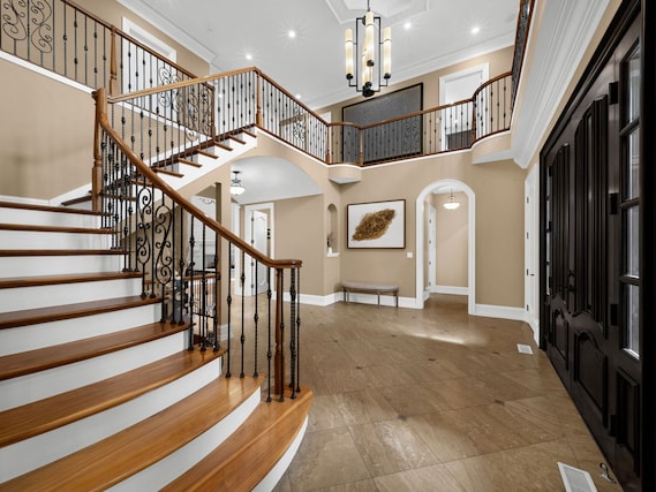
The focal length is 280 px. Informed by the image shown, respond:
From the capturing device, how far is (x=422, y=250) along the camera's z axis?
19.2 feet

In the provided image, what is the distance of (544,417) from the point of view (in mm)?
2073

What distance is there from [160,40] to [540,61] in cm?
634

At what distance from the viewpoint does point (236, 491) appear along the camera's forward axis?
1325mm

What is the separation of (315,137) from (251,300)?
13.7ft

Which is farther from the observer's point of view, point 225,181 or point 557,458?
point 225,181

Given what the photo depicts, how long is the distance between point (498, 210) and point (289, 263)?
14.7ft

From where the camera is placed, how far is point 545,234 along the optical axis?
3.33 m

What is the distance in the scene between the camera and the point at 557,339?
2795mm

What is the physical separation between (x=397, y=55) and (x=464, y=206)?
414cm

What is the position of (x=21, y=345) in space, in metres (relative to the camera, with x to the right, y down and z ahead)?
(-1.61, 0.52, 1.53)

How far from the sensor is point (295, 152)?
5355 millimetres

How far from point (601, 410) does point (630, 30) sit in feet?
7.24

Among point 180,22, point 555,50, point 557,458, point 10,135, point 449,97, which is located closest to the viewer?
point 557,458

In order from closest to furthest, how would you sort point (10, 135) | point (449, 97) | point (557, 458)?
point (557, 458)
point (10, 135)
point (449, 97)

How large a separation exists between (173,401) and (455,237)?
771cm

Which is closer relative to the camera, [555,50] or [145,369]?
[145,369]

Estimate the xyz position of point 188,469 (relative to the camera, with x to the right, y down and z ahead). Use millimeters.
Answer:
(-682, 1102, 1402)

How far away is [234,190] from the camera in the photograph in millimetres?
5700

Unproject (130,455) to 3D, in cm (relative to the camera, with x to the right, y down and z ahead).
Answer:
(-86, 91, 125)

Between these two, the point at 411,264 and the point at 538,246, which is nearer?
the point at 538,246

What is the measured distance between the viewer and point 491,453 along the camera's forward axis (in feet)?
5.69

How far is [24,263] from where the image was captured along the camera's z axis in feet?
6.57
